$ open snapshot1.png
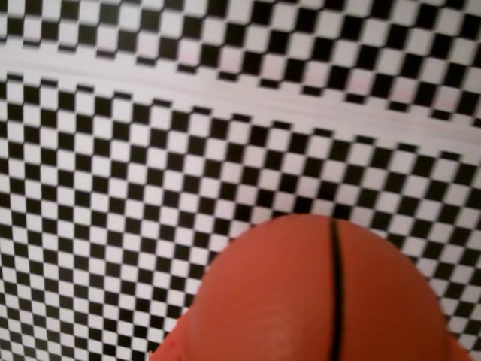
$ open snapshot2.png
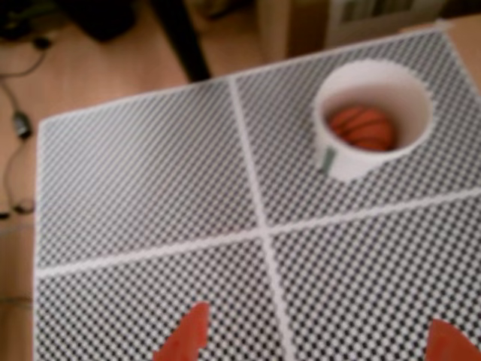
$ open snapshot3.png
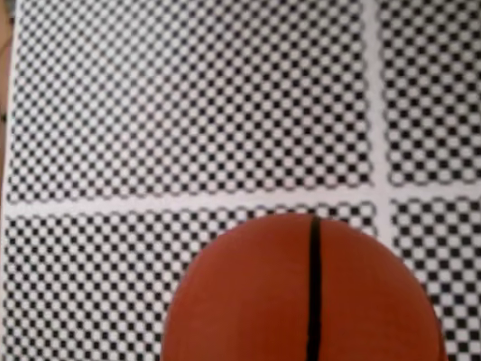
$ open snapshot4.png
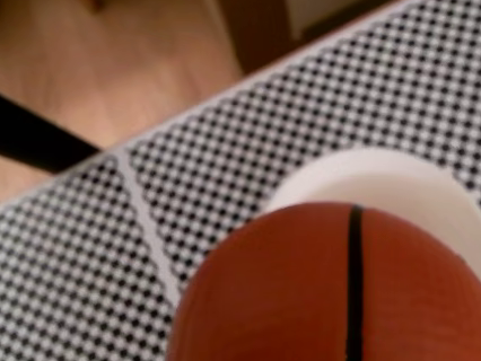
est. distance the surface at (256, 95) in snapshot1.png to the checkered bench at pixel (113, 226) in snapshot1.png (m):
0.071
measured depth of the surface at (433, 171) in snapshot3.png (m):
0.190
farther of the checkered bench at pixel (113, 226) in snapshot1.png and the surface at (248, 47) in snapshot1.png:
checkered bench at pixel (113, 226) in snapshot1.png
